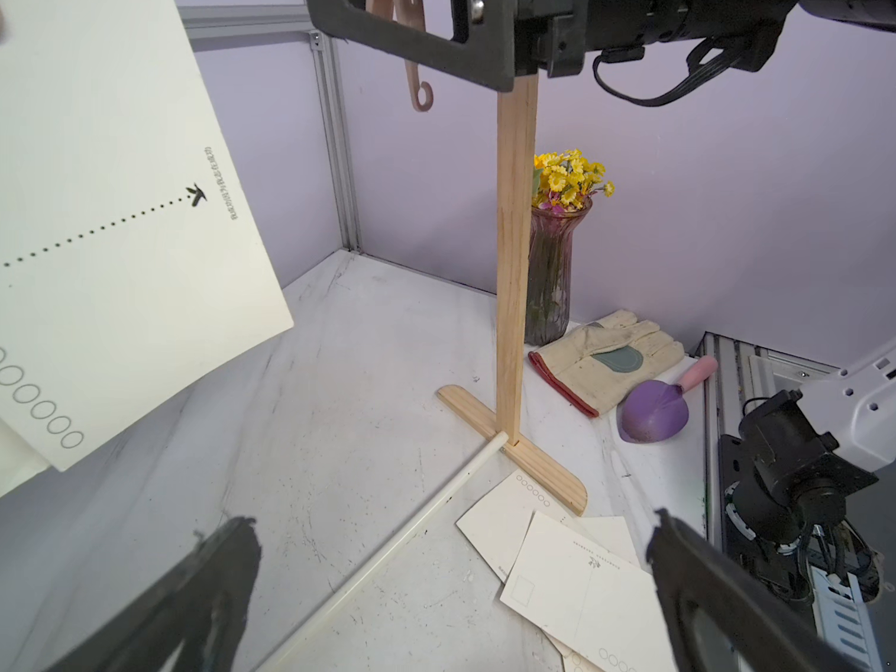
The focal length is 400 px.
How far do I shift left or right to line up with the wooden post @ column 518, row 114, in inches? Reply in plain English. The left/right displacement of the wooden post @ column 518, row 114 relative to the tool tip is 1.6 in right.
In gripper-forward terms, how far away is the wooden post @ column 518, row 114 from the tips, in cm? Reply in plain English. Moving straight along its axis, the tool tip reaches the level of the wooden post @ column 518, row 114 after 24.4 cm.
